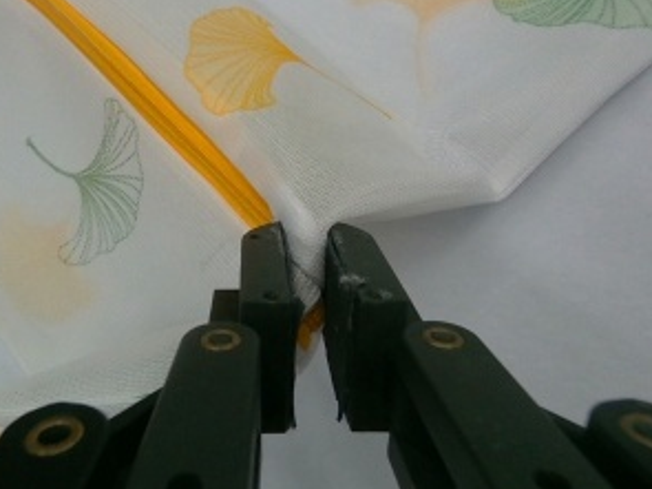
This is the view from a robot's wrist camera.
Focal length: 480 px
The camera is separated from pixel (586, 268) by 13.4 cm.
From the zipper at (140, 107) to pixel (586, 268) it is 14.8 cm.
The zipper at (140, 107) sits 16.5 cm from the camera.
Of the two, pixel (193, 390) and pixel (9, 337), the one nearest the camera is pixel (193, 390).
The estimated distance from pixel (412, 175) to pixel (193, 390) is 8.9 cm.
